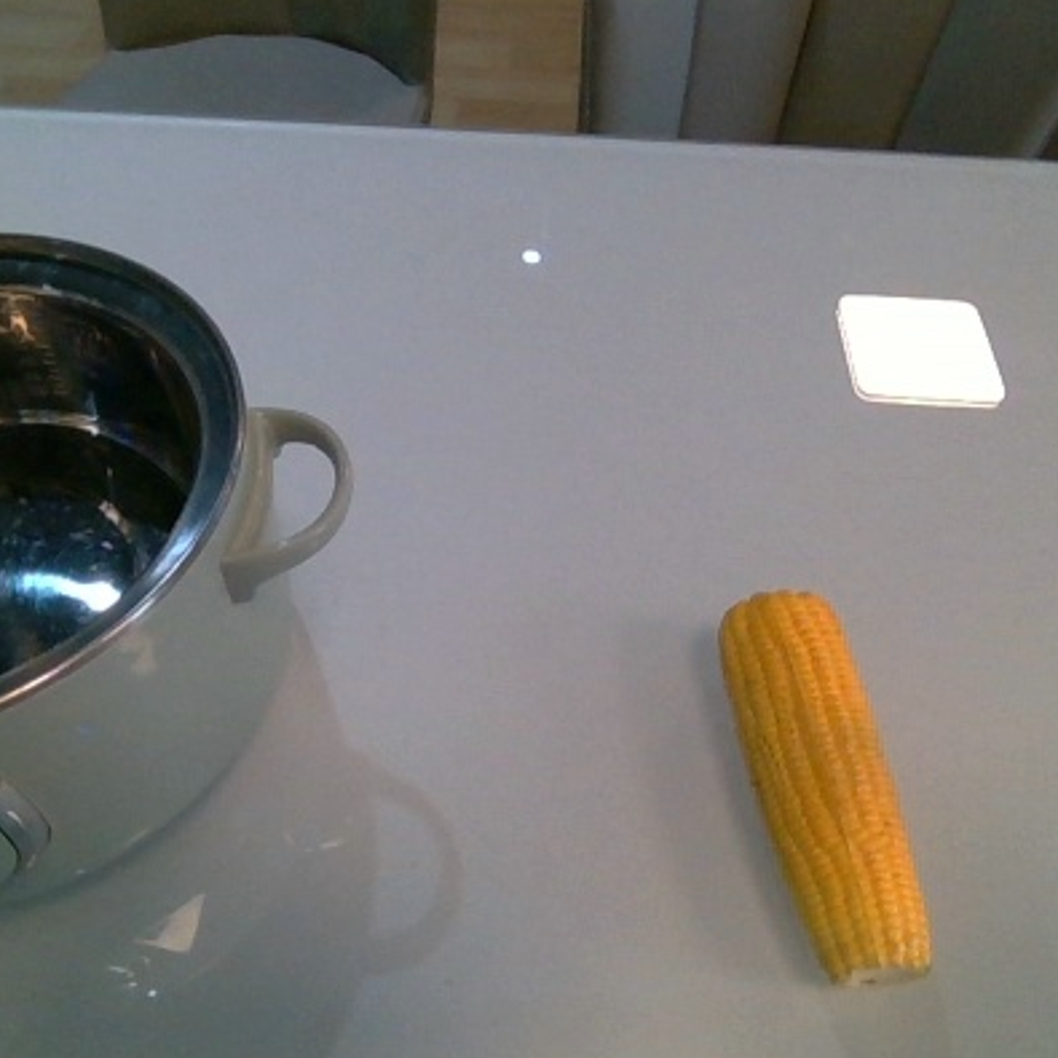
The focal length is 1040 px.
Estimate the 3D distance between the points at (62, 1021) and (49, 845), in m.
0.15
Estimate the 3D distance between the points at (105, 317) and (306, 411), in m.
0.10
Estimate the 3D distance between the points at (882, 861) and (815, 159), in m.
0.93
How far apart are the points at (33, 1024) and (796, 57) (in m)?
1.16
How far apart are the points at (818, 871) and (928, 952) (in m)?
0.04
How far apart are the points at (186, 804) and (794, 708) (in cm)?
24.0
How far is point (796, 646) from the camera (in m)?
0.42
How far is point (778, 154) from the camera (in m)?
1.08
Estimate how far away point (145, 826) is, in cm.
39.3
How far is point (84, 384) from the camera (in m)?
0.44
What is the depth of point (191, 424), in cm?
40.4
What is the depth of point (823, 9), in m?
1.09
